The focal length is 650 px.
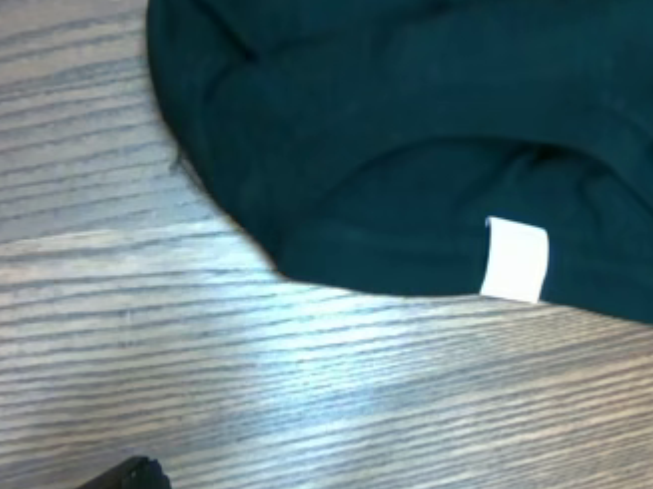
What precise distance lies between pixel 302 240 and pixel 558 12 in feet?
0.503

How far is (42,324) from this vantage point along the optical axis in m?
0.237

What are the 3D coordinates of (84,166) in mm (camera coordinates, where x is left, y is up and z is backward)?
(84, 27, -248)

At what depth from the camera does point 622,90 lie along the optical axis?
0.914ft

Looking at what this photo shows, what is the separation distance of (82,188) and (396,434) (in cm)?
14.5

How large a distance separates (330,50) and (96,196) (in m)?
0.102

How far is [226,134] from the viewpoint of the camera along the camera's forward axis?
0.251 meters

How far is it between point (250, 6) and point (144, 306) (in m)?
0.120

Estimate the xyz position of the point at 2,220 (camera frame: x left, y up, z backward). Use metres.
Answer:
(0.107, 0.008, -0.241)

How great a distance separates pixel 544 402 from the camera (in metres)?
0.258

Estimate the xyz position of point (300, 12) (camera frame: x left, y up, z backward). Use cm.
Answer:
(0.9, 9.1, -26.4)

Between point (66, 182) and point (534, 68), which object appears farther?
point (534, 68)

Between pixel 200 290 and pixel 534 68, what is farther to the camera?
pixel 534 68

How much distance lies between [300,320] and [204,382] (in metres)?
0.040

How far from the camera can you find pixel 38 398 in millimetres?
232

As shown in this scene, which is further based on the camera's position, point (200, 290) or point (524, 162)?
point (524, 162)

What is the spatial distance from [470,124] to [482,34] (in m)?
0.041

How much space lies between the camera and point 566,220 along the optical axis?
0.268 m

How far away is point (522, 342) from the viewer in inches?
10.28

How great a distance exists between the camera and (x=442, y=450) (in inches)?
9.79

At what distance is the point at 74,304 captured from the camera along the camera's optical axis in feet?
0.785
